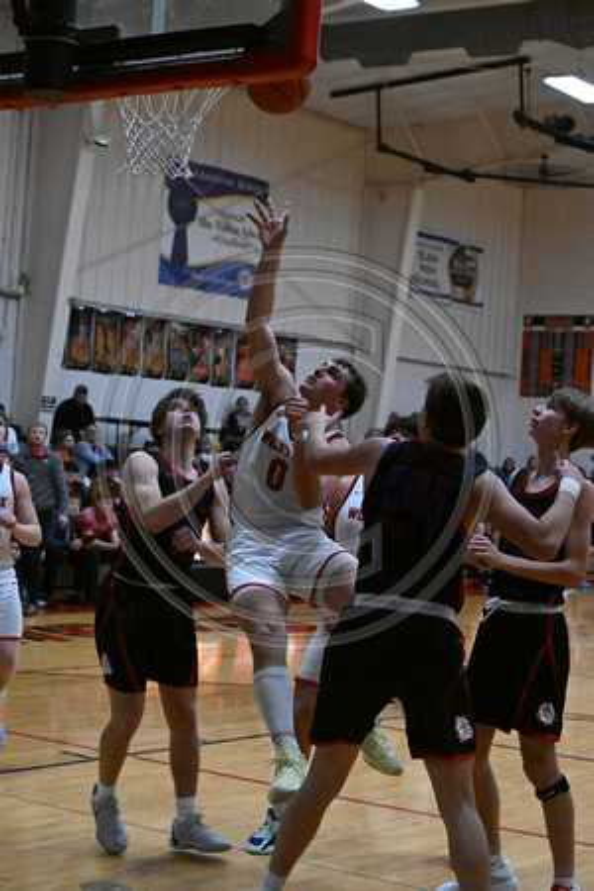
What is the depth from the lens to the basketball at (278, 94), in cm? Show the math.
Edge pixels: (247, 94), (311, 85)
Physical size across the line of sight ≈ 26.4 cm
Size in pixels = √((311 − 247)² + (94 − 85)²) = 65 px
Focal length ≈ 1170 px
Depth = focal length × physical size ÷ size in pixels = 1170 × 26.4 ÷ 65 = 475.2 cm
